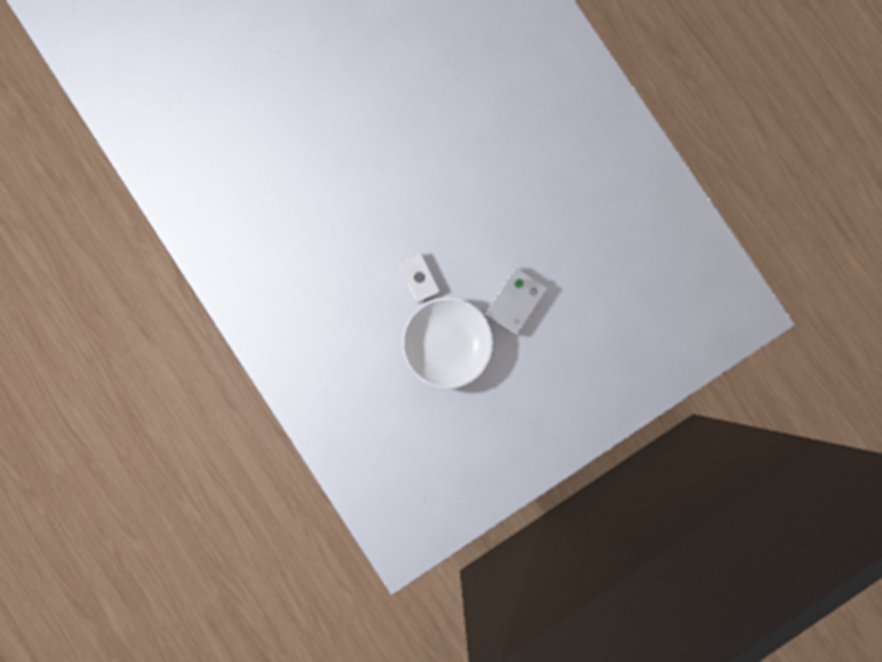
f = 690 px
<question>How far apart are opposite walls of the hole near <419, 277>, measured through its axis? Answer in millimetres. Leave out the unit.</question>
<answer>18</answer>
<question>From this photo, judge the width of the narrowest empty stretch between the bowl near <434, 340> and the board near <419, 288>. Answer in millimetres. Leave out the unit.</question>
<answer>13</answer>
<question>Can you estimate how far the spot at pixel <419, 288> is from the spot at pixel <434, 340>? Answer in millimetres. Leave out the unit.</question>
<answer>81</answer>
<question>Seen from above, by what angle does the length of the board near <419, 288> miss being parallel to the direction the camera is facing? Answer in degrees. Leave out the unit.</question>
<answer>30</answer>
